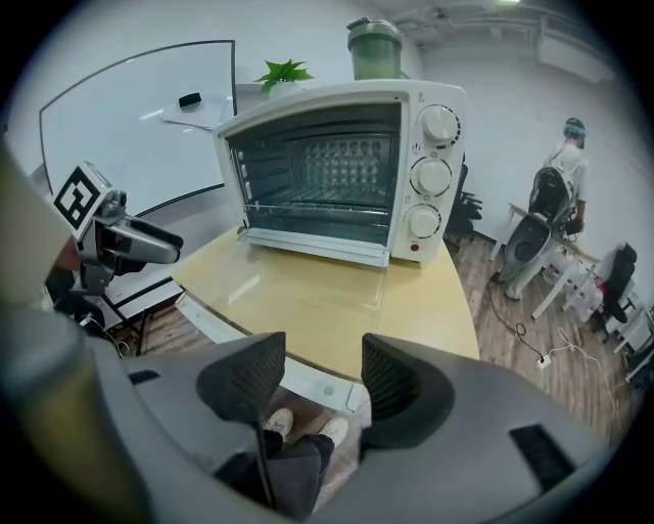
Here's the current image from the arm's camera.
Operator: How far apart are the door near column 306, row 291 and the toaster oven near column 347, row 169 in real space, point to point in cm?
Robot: 37.0 centimetres
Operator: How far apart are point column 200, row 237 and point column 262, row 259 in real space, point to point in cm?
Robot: 109.7 centimetres
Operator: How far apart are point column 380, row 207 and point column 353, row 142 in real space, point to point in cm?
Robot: 19.4 centimetres
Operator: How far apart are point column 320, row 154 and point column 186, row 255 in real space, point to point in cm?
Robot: 124.8 centimetres
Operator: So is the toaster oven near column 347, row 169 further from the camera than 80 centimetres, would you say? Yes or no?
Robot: no
